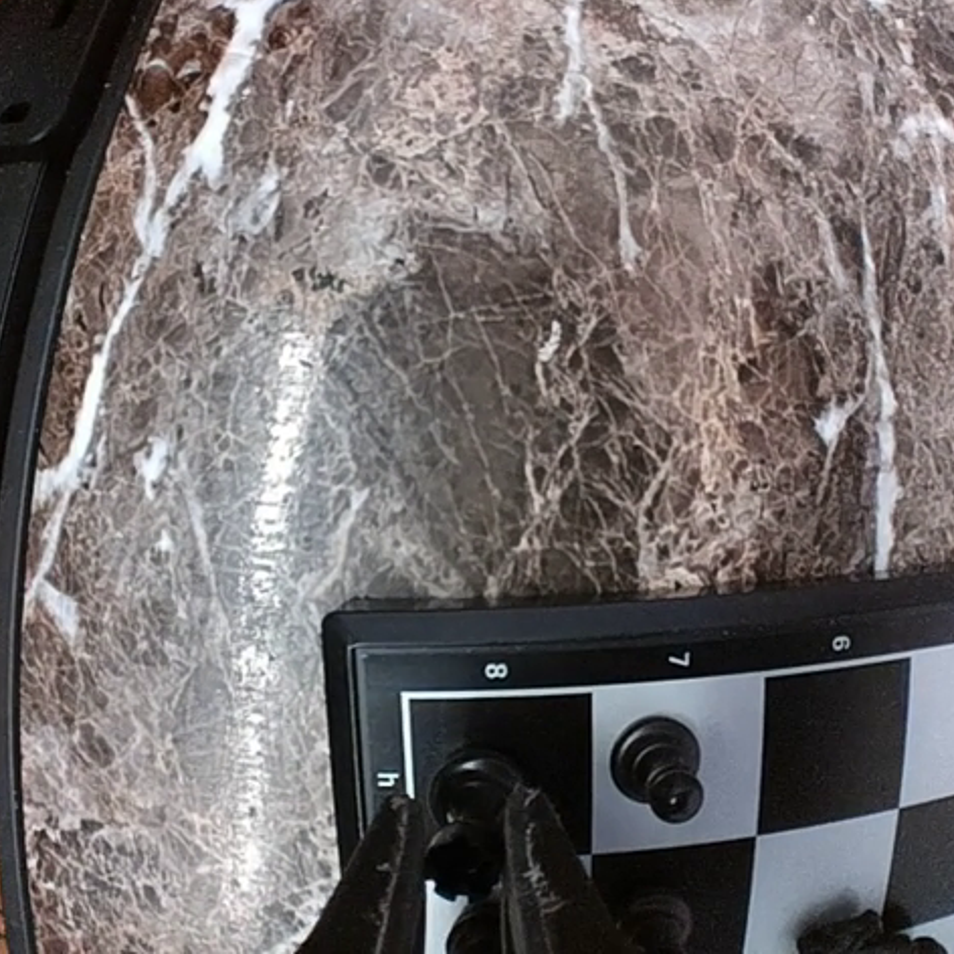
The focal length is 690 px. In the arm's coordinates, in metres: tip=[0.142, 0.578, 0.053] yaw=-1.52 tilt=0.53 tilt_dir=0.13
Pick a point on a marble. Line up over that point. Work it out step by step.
Marble: at (504, 292)
Spot straight below the gripper: (462, 822)
Offset right in the image: about 0.008 m
Offset up in the image: about 0.091 m
Image right, in the arm's axes = (cos(yaw), sin(yaw)) = (cos(-1.52), sin(-1.52)) = (0.051, -0.999)
Image up, in the arm's axes = (-sin(yaw), cos(yaw)) = (0.999, 0.051)
Move = offset right * image right + offset up * image up = 0.008 * (0.051, -0.999) + 0.091 * (0.999, 0.051) = (0.091, -0.003) m
Target = tip + move = (0.142, 0.578) + (0.091, -0.003) = (0.233, 0.575) m
Distance to move = sqrt(0.091^2 + (-0.003)^2) = 0.091 m
Lined up before moving (within 0.02 m)? 0.091 >= 0.02, so no
